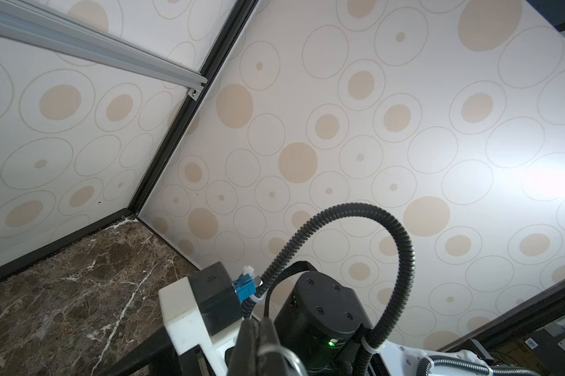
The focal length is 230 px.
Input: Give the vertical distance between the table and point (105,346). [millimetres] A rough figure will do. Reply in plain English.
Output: Measured up from the table, point (105,346) is at 0mm.
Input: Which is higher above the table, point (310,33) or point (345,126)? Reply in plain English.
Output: The one that's higher is point (310,33).
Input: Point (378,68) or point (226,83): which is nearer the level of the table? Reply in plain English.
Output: Of point (378,68) and point (226,83), point (226,83) is lower.
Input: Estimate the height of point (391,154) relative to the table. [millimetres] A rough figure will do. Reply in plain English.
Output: Relative to the table, the height of point (391,154) is 589mm.
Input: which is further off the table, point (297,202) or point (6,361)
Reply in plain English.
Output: The one that's higher is point (297,202).
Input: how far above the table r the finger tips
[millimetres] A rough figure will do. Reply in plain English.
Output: The tool tip's height over the table is 444mm.
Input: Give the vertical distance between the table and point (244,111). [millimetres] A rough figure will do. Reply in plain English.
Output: Point (244,111) is 433mm above the table.
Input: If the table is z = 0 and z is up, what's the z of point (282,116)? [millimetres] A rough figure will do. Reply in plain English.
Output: Measured up from the table, point (282,116) is at 486mm.
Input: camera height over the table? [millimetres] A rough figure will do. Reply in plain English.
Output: The camera is 515mm above the table.
